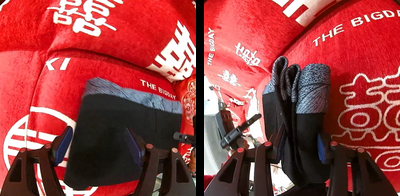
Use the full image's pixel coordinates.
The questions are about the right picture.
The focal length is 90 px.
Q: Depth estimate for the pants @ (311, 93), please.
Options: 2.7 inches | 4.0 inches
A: 4.0 inches
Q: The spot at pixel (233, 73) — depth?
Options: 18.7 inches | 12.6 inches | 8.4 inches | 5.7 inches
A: 18.7 inches
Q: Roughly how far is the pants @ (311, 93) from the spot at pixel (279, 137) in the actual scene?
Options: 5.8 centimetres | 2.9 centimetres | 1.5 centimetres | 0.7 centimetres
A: 5.8 centimetres
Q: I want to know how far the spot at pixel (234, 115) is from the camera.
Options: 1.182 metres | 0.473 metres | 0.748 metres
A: 1.182 metres
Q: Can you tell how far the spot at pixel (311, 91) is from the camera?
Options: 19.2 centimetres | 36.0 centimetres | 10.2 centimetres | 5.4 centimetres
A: 10.2 centimetres
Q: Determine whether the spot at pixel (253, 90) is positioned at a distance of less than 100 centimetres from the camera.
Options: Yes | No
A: Yes
